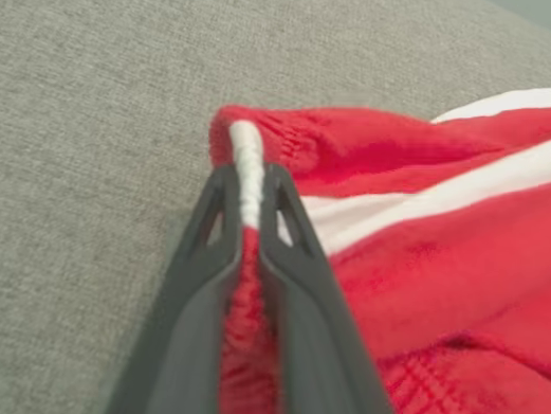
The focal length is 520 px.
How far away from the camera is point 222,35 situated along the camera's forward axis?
0.588ft

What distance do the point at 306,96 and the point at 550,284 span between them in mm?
94

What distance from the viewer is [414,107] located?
0.655 ft

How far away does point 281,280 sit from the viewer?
8.0 centimetres

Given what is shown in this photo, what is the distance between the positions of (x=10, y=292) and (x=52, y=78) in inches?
2.50

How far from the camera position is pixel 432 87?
212mm

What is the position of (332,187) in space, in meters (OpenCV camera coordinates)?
(0.016, -0.005, 0.151)

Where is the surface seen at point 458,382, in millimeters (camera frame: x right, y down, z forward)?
(46, 44, 138)

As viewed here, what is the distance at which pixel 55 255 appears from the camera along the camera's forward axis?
0.387 ft

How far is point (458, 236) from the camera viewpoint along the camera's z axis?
150 millimetres

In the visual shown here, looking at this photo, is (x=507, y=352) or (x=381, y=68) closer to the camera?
(x=507, y=352)

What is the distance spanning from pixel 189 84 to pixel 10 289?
0.081 meters

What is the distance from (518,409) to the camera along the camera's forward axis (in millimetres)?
137

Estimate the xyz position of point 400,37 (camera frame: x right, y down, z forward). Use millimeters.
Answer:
(55, -73, 226)

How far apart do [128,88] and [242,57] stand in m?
0.045

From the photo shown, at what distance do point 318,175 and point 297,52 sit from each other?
6.2cm

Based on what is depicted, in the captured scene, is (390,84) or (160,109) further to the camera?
(390,84)

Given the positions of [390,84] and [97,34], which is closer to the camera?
[97,34]

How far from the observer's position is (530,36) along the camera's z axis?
0.278m

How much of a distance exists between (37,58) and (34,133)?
2.7 cm

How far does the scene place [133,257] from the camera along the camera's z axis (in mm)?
125
